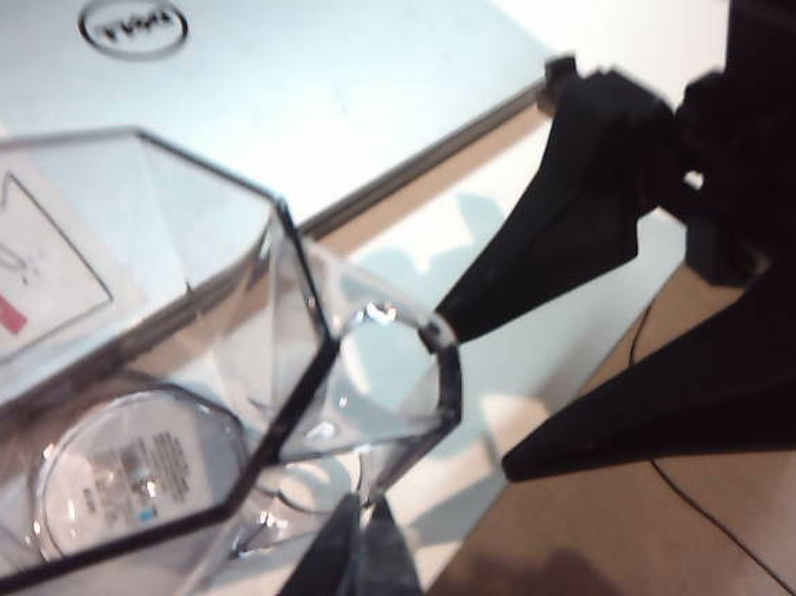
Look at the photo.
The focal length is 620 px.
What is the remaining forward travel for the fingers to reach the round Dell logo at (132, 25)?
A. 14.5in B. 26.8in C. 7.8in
C. 7.8in
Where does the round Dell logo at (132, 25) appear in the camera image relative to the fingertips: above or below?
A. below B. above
B. above
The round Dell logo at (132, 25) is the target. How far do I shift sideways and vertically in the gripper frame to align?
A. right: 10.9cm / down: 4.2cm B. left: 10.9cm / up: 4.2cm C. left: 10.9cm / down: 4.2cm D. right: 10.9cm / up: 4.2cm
B. left: 10.9cm / up: 4.2cm
